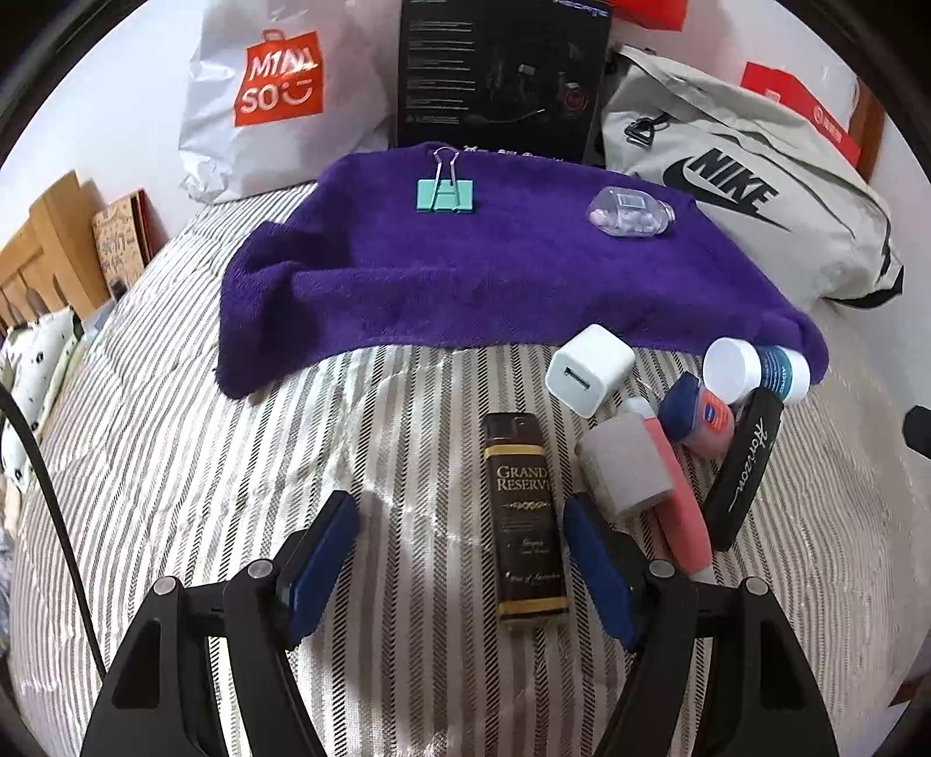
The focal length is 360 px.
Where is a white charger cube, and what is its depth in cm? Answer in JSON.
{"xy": [589, 377], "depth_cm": 13.2}
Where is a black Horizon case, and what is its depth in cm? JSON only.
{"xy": [745, 466], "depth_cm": 11.3}
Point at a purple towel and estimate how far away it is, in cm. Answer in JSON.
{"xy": [495, 280], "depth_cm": 14.0}
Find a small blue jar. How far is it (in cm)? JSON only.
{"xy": [699, 417], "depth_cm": 12.8}
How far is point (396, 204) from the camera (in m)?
0.24
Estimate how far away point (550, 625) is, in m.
0.10
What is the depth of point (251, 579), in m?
0.06
